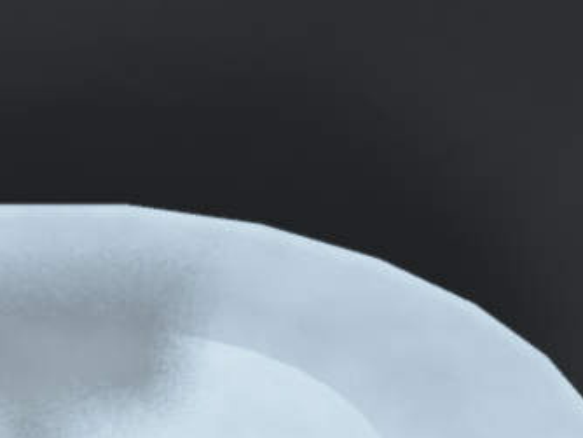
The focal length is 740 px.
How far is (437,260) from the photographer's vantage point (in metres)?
0.153

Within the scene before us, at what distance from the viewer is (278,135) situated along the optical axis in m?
0.134

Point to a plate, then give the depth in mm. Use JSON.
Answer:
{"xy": [166, 437], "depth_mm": 181}

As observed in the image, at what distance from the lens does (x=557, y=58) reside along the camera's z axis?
0.127 metres

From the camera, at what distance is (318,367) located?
0.164 metres

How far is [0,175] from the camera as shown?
13.7 cm
